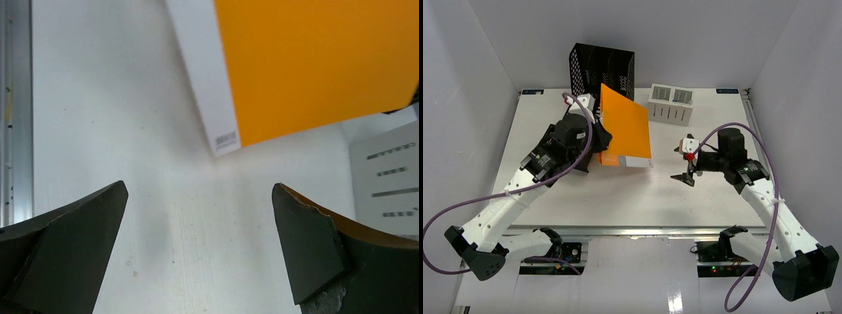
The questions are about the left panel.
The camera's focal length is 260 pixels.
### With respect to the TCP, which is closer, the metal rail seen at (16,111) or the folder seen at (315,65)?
folder

